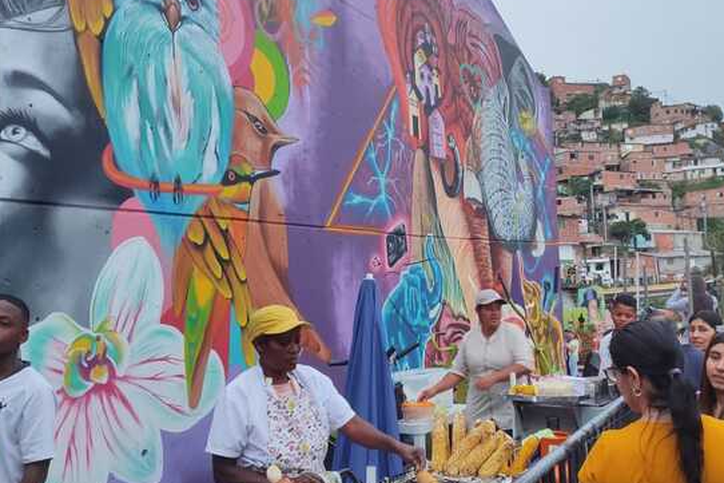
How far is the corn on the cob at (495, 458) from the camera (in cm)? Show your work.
Edge pixels: (508, 435), (484, 478)
Actual size: about 30.6 cm
Size in the image = sqrt((508 - 484)^2 + (478 - 435)^2) = 49 px
Focal length: about 670 px
Depth = focal length * actual size / size in the image = 670 * 30.6 / 49 = 418.4 cm
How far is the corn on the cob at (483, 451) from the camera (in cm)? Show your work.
Edge pixels: (501, 429), (459, 474)
Actual size: about 39.0 cm
Size in the image = sqrt((501 - 459)^2 + (474 - 429)^2) = 62 px
Depth = focal length * actual size / size in the image = 670 * 39.0 / 62 = 421.5 cm
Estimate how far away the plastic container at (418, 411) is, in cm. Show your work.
Edge pixels: (401, 410), (433, 410)
Actual size: about 23.2 cm
Size in the image = 433 - 401 = 32 px
Depth = focal length * actual size / size in the image = 670 * 23.2 / 32 = 485.8 cm
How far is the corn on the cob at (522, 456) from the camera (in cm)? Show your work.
Edge pixels: (532, 435), (516, 476)
Actual size: about 28.2 cm
Size in the image = sqrt((532 - 516)^2 + (476 - 435)^2) = 44 px
Depth = focal length * actual size / size in the image = 670 * 28.2 / 44 = 429.4 cm
